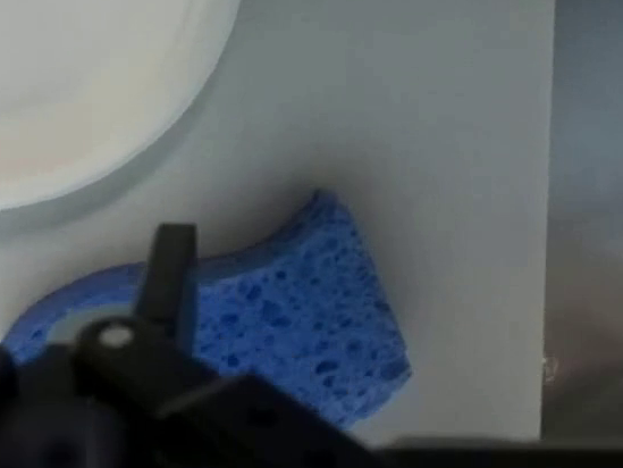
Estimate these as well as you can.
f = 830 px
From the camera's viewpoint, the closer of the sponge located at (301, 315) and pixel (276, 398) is pixel (276, 398).
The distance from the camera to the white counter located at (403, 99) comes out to 26.9 cm.
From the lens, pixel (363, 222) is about 27.7 cm away.
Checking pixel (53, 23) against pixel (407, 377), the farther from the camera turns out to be pixel (407, 377).
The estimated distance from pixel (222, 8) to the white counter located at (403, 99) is 6.9 cm.
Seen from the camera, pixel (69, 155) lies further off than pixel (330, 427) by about 14.0 cm.
